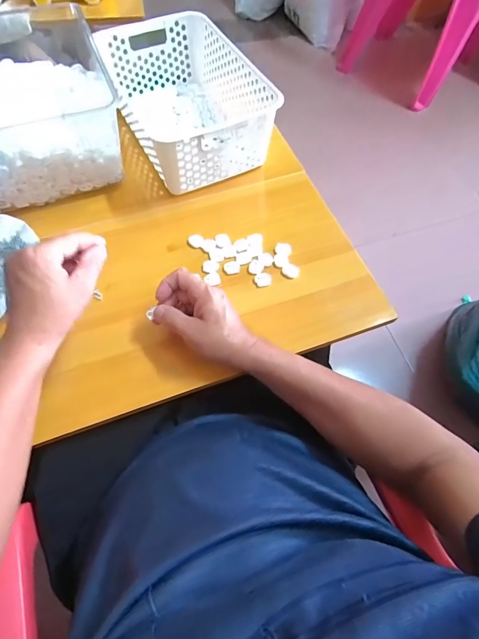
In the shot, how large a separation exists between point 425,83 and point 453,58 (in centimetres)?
10.5

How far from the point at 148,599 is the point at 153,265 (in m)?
0.39

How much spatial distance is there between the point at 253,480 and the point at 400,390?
0.85 meters

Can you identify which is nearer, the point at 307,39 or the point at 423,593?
the point at 423,593

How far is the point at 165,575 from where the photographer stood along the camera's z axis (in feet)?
0.86

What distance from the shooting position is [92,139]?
51.8cm

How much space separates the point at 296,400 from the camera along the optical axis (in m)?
0.40

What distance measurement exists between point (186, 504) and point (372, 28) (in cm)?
193.7

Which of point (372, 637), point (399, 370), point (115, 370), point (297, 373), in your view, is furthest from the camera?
point (399, 370)

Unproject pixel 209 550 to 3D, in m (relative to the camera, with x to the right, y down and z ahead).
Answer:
(-0.022, 0.171, 0.270)

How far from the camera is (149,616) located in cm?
24.0

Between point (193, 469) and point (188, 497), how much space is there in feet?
0.10

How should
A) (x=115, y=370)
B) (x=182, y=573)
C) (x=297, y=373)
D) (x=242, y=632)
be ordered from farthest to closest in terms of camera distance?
(x=115, y=370), (x=297, y=373), (x=182, y=573), (x=242, y=632)

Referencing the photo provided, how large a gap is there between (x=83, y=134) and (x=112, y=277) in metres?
0.21

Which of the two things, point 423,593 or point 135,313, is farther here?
point 135,313

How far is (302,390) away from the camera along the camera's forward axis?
0.39 m

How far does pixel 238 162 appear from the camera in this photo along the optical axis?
573mm

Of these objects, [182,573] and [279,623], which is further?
[182,573]

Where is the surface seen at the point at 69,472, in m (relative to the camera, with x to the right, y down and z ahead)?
(-0.198, 0.177, 0.423)

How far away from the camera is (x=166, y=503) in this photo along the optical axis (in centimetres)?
31.6

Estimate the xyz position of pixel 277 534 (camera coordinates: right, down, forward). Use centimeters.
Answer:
(2.9, 16.5, 28.2)

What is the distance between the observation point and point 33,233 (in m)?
0.51

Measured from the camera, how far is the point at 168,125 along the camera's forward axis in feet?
2.15
